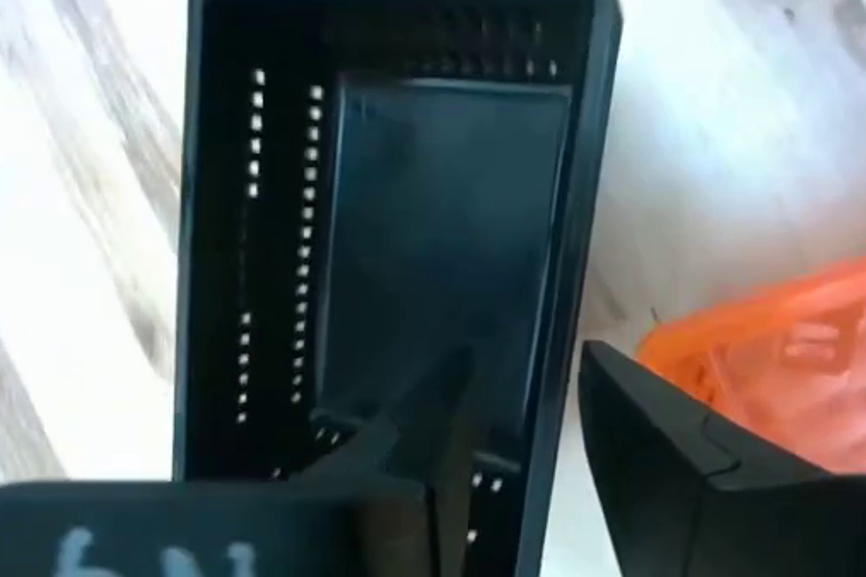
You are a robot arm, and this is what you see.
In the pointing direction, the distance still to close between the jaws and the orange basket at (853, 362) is 1.6 inches.
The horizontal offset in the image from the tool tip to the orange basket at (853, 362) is 3.8 inches to the right.
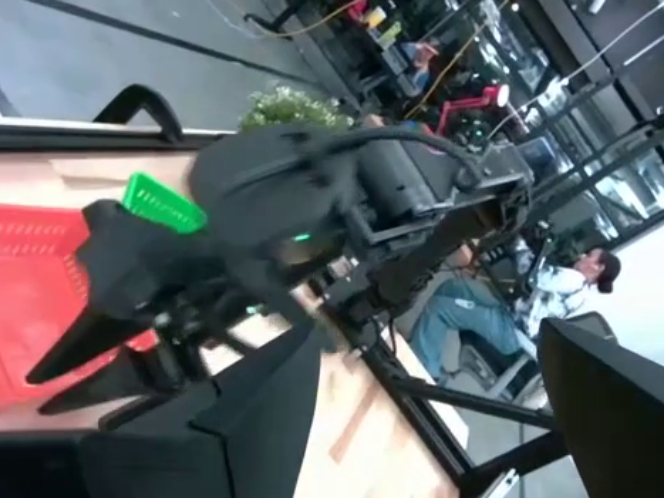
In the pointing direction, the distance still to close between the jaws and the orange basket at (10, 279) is 10.3 inches.
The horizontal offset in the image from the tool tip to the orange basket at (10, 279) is 13.0 inches to the left.
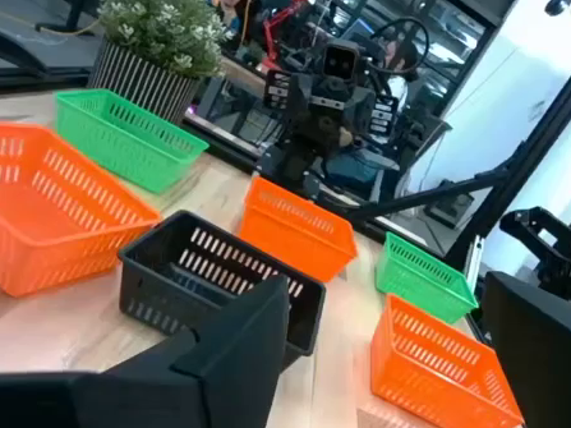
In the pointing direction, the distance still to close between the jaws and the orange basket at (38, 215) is 9.3 inches.
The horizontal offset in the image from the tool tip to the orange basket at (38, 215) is 10.9 inches to the left.
